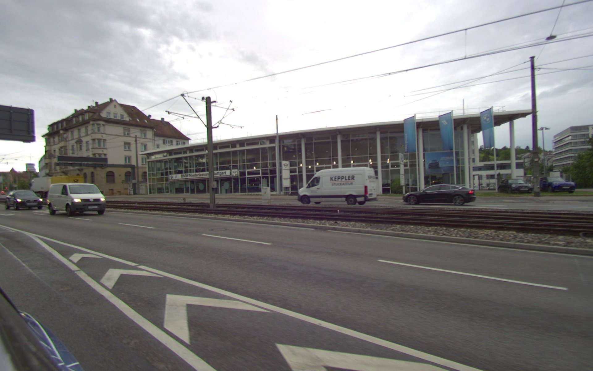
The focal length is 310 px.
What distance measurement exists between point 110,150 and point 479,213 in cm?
7544

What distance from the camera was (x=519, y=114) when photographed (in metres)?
35.9

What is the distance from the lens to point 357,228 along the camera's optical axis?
10.3m

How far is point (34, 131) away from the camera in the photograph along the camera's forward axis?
1042 inches

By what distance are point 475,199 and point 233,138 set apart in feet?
114

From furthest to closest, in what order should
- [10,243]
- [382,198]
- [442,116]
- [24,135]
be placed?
[442,116]
[24,135]
[382,198]
[10,243]

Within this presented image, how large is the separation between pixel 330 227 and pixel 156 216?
34.6ft

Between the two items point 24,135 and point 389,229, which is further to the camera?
point 24,135

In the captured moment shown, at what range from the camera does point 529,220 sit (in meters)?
11.2

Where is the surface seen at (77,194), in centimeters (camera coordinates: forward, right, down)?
(1912, -1329, 62)

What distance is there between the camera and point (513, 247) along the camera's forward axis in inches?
298

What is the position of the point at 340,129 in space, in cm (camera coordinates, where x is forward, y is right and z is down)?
(4062, 635, -706)

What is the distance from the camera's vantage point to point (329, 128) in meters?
41.1

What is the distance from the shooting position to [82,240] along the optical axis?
928cm

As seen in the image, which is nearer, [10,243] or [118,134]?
[10,243]

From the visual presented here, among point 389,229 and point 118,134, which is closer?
point 389,229

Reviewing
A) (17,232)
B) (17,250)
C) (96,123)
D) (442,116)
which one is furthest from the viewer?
(96,123)

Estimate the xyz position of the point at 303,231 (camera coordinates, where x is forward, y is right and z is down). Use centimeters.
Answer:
(1051, 38, 156)

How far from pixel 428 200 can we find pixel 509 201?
7379mm

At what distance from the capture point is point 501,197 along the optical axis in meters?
26.1

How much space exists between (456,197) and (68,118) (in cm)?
8981

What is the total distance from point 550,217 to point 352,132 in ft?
106

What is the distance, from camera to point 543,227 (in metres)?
9.08
